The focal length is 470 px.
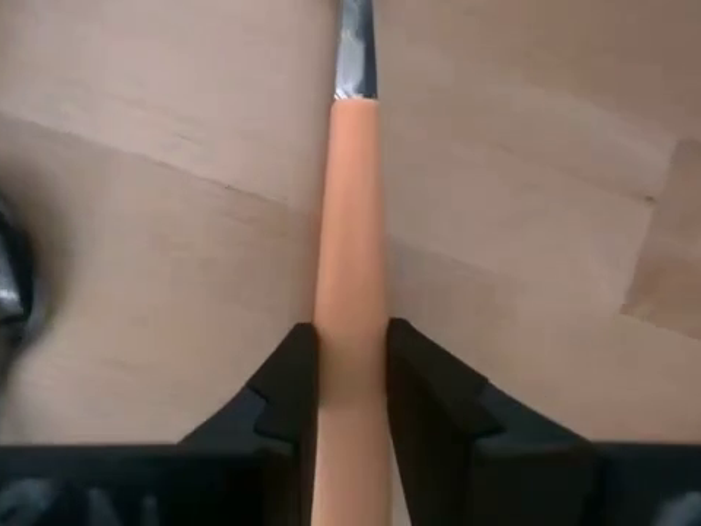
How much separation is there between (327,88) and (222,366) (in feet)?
0.228

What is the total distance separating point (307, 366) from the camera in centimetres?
8.0

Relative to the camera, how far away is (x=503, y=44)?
11.3 cm

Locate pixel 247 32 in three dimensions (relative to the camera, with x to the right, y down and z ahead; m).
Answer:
(-0.023, -0.052, 0.105)

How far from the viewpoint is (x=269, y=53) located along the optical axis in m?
0.106

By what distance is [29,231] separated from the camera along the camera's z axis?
0.100 metres

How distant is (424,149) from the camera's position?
11.3 cm

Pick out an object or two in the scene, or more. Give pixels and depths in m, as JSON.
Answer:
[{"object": "fork", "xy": [349, 278], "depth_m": 0.103}]

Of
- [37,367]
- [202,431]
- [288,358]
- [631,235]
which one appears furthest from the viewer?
[631,235]

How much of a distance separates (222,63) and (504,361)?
0.320 ft

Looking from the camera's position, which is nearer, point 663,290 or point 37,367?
point 37,367

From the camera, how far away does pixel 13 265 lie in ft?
0.286

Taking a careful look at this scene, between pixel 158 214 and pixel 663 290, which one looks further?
pixel 663 290

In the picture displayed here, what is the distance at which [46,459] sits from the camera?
0.103 feet

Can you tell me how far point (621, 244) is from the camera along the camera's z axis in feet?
0.402

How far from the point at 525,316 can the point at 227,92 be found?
0.292ft

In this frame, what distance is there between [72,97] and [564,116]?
0.114 m

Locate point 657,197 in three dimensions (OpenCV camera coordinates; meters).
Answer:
(0.076, -0.016, 0.123)
